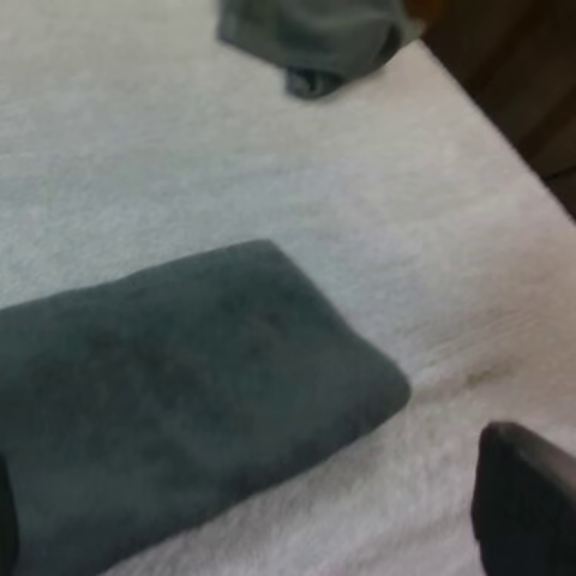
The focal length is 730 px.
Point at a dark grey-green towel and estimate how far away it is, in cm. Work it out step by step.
Position in the image: (148, 399)
Opposite edges: (89, 290), (160, 539)
Size in the image = √((160 − 89)² + (539 − 290)²) = 259 px
Real size ≈ 14.3 cm
Depth = focal length × real size ÷ size in the image = 730 × 14.3 ÷ 259 = 40.3 cm
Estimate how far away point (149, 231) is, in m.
0.46
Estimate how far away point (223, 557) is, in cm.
36.1
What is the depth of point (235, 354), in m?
0.43
